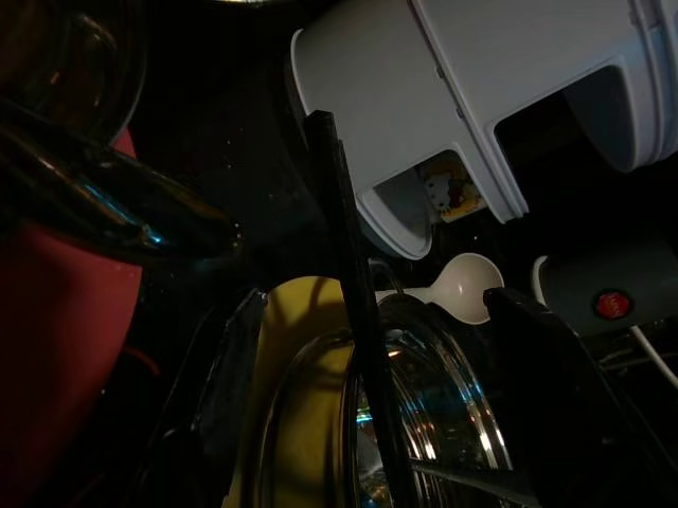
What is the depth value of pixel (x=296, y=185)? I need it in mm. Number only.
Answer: 294
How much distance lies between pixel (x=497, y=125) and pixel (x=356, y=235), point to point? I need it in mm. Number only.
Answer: 204
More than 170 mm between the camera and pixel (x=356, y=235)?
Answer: No.
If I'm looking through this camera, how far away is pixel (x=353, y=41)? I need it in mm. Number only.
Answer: 299
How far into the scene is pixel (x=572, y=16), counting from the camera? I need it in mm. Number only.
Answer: 242
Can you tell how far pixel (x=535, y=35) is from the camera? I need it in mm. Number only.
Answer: 250
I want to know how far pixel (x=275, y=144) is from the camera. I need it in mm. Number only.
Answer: 291
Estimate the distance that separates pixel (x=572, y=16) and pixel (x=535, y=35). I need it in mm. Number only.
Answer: 20
